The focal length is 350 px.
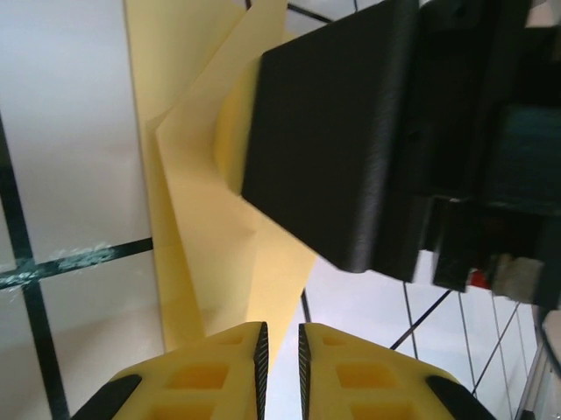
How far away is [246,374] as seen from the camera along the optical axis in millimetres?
65

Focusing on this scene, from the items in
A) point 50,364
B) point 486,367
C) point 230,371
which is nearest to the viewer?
point 230,371

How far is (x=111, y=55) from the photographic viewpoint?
0.11m

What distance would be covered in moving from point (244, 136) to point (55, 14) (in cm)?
6.7

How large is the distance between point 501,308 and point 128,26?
0.46 m

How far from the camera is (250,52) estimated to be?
151mm

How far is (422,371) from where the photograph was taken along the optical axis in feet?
0.21

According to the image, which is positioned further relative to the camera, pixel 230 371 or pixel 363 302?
pixel 363 302

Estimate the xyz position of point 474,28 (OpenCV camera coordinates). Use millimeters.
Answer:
(40, -37, 70)

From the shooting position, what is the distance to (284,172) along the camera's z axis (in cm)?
8.2

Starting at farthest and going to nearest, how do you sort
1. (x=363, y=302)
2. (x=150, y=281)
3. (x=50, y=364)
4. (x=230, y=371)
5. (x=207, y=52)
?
(x=363, y=302)
(x=207, y=52)
(x=150, y=281)
(x=50, y=364)
(x=230, y=371)

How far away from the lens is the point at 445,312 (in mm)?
281

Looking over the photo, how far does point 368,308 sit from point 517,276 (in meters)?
0.14

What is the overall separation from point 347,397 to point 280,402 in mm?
101

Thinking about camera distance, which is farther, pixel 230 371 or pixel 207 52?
pixel 207 52

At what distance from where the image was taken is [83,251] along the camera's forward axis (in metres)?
0.10

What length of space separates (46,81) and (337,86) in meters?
0.08

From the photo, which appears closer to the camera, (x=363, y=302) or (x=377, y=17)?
(x=377, y=17)

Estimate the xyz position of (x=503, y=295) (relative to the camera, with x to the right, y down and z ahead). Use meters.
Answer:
(0.045, 0.017, 0.069)

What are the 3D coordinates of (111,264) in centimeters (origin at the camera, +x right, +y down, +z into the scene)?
(-5.0, 1.6, 10.3)

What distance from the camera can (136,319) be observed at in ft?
0.35

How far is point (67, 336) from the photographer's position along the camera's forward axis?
0.09 m

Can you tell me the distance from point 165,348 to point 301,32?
16.1 centimetres
